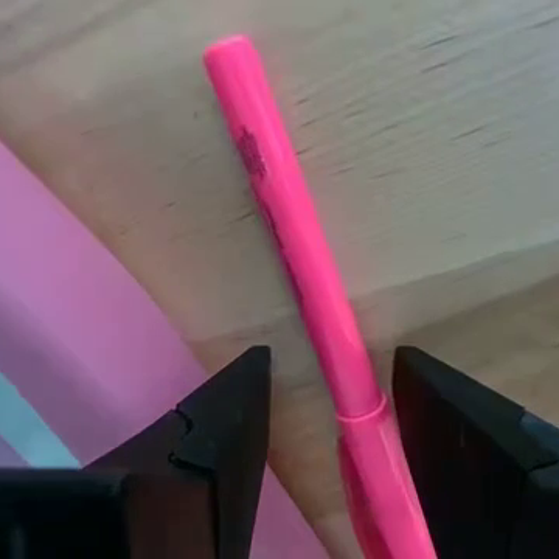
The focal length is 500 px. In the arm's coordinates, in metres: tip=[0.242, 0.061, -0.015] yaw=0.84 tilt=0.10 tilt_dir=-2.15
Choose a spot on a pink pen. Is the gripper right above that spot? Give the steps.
Pink pen: pixel (302, 256)
Going straight down, the gripper lands at: (341, 371)
Error right in the image ≈ -0.008 m
Error up in the image ≈ 0.026 m
Image right, in the arm's axes = (cos(yaw), sin(yaw)) = (cos(0.84), sin(0.84)) = (0.667, 0.745)
Image up, in the arm's axes = (-sin(yaw), cos(yaw)) = (-0.745, 0.667)
Move = error right × image right + error up × image up = -0.008 × (0.667, 0.745) + 0.026 × (-0.745, 0.667) = (-0.025, 0.011) m
Target = tip + move = (0.242, 0.061) + (-0.025, 0.011) = (0.217, 0.072) m
Length of the move = √((-0.025)² + 0.011²) = 0.027 m
Lined up (within 0.02 m)? 0.027 ≥ 0.02, so no
